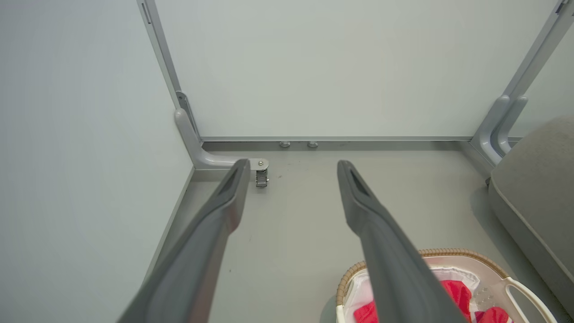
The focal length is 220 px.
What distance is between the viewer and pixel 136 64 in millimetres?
365

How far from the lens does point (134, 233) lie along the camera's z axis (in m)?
0.37

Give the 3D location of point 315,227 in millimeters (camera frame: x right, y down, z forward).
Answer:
(70, 179, 546)

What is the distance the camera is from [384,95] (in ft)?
2.07

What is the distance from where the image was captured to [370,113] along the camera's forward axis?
67.5 cm

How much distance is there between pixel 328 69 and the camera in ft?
1.87

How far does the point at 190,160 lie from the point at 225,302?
33.8cm

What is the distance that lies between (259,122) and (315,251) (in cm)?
39.1

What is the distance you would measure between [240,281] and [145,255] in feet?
0.62

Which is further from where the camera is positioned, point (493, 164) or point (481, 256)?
point (493, 164)

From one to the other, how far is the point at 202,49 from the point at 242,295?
0.55 m

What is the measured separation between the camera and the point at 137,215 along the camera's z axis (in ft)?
1.23

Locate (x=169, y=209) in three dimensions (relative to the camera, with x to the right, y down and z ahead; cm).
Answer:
(-25.7, 11.8, 47.4)

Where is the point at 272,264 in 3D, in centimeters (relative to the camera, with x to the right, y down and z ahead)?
(-3.3, 23.7, 47.5)

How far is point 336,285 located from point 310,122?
0.44m

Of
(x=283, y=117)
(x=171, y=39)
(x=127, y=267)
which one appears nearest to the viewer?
(x=127, y=267)

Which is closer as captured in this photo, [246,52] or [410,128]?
[246,52]

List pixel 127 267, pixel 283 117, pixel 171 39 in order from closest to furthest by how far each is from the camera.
pixel 127 267 → pixel 171 39 → pixel 283 117

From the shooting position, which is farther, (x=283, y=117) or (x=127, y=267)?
(x=283, y=117)

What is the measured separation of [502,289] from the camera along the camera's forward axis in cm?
33.5

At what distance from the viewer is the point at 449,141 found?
2.756 feet

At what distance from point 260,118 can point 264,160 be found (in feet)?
0.43

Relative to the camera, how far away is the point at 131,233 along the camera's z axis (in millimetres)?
360
